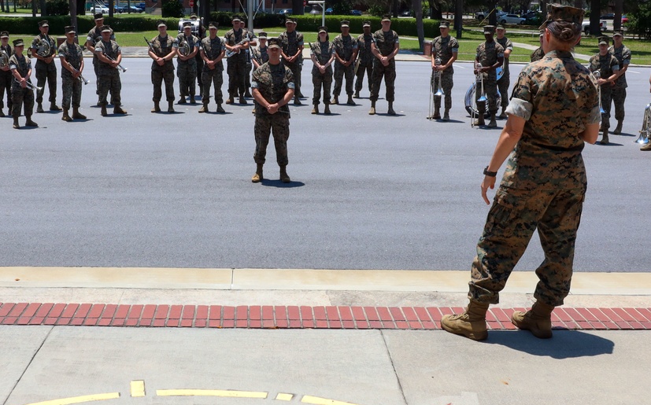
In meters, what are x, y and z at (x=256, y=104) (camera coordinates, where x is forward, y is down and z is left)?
(10.61, -1.27, 0.90)

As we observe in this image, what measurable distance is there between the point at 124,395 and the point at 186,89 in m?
15.0

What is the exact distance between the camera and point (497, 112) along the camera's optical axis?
17576mm

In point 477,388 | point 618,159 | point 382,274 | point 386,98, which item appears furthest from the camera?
point 386,98

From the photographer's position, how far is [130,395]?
4692 millimetres

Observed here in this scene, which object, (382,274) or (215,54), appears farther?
(215,54)

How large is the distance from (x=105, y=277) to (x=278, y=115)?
4.21 m

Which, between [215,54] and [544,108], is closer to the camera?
[544,108]

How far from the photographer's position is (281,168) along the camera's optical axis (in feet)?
35.0

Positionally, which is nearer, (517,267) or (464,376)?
(464,376)

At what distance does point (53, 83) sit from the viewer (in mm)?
17314

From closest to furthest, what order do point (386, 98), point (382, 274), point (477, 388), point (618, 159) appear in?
point (477, 388)
point (382, 274)
point (618, 159)
point (386, 98)

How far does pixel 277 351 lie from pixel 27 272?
2.77 meters

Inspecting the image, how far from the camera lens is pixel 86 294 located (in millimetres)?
6386

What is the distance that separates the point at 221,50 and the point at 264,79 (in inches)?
337

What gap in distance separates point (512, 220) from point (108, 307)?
302cm

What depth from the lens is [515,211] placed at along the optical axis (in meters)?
5.37

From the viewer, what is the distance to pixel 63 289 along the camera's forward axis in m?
6.52

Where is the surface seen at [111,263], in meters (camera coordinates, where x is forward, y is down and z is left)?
(7.30, 0.55, 1.92)

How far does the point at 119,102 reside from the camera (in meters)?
17.0

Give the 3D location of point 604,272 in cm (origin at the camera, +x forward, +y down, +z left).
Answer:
(743, 64, -255)

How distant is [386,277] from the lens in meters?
7.10

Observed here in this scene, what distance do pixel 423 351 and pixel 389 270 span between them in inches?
75.3
